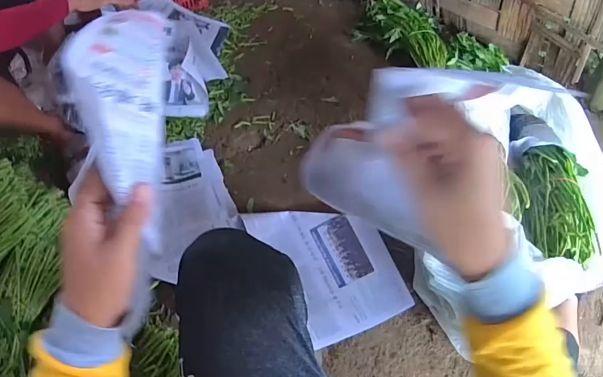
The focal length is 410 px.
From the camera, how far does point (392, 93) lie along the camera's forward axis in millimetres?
253

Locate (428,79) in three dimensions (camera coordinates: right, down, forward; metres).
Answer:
(0.088, -0.073, 0.261)

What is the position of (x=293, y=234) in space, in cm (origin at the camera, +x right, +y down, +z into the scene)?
(-1.8, 10.1, 90.2)

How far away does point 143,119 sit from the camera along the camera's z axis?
32.5cm

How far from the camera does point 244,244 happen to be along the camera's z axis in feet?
1.543

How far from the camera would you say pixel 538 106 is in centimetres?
73.6

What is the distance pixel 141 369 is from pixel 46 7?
80.9cm

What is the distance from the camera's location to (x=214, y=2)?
4.651 ft

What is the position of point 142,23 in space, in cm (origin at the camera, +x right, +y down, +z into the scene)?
(-16.2, -18.2, 39.2)

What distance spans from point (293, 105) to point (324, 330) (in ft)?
2.030

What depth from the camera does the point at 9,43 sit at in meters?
0.686

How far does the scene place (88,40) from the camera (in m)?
0.332

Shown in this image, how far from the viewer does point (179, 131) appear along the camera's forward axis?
1084 mm

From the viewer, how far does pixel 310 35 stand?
131.1 centimetres
